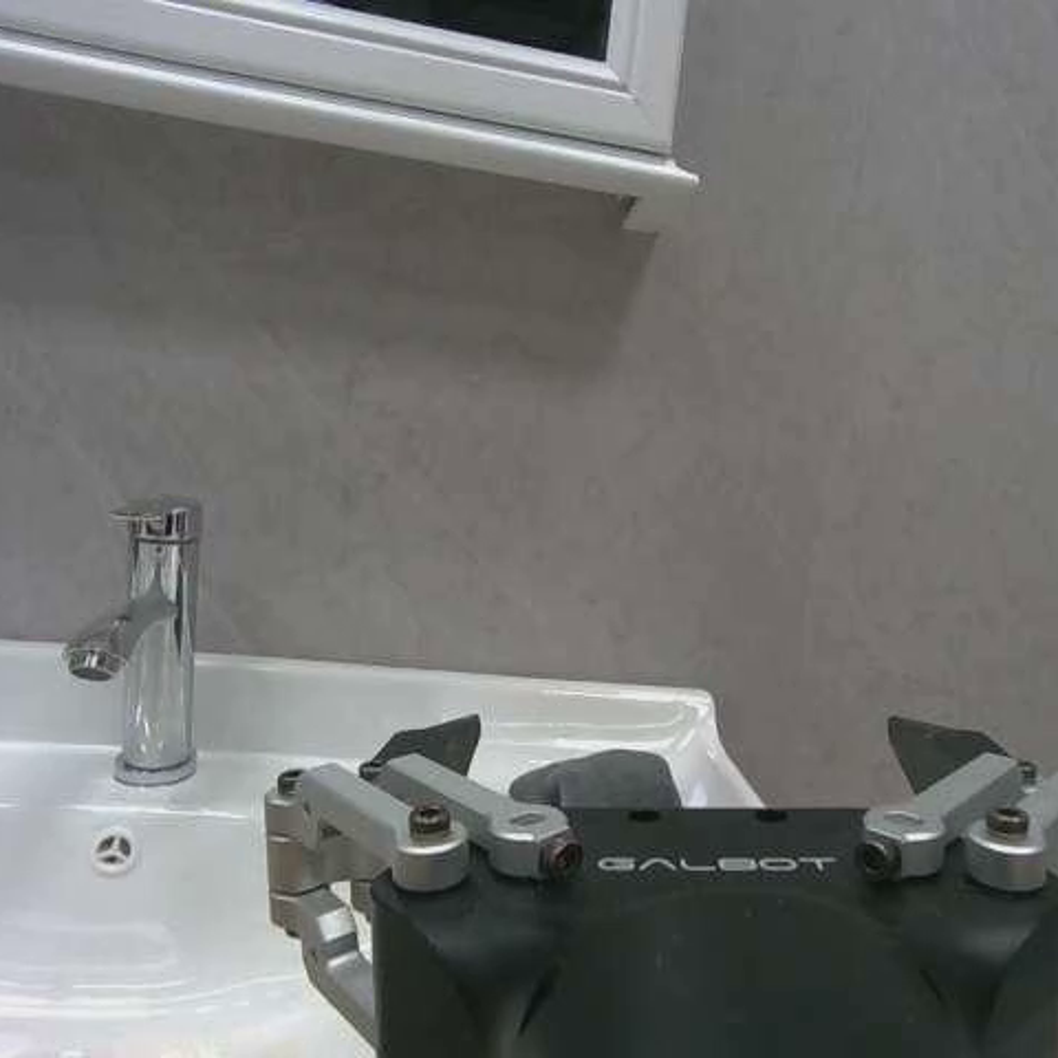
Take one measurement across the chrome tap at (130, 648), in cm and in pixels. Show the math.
Actual size ~ 19.1 cm
Edges: (128, 783), (133, 505)
Size in pixels = sqrt((133 - 128)**2 + (783 - 505)**2) = 278 px
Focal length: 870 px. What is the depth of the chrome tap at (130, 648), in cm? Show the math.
Depth = focal length * actual size / size in pixels = 870 * 19.1 / 278 = 59.8 cm
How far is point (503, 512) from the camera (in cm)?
68.5
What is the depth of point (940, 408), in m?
0.75
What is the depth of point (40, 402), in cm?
61.4
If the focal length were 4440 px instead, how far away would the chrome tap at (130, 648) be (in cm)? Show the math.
Depth = focal length * actual size / size in pixels = 4440 * 19.1 / 278 = 305.1 cm
